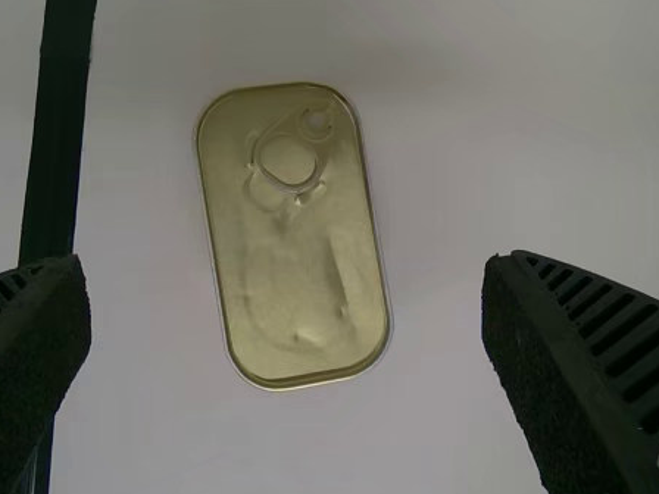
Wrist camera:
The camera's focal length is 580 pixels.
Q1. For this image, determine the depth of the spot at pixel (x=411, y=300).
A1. Roughly 24.6 cm from the viewpoint.

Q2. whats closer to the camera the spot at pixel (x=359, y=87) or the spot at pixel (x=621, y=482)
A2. The spot at pixel (x=621, y=482) is closest.

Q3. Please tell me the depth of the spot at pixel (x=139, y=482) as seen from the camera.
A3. Around 23.1 cm.

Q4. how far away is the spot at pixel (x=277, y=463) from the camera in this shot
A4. Depth: 23.9 cm.

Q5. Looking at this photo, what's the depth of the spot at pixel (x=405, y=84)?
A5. I'd estimate 24.4 cm.

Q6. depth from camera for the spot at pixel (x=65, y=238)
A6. Close to 22.6 cm.

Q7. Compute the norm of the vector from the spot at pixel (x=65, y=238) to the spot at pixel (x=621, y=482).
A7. ~21.4 cm

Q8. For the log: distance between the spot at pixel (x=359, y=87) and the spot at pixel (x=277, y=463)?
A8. 16.0 cm or so.

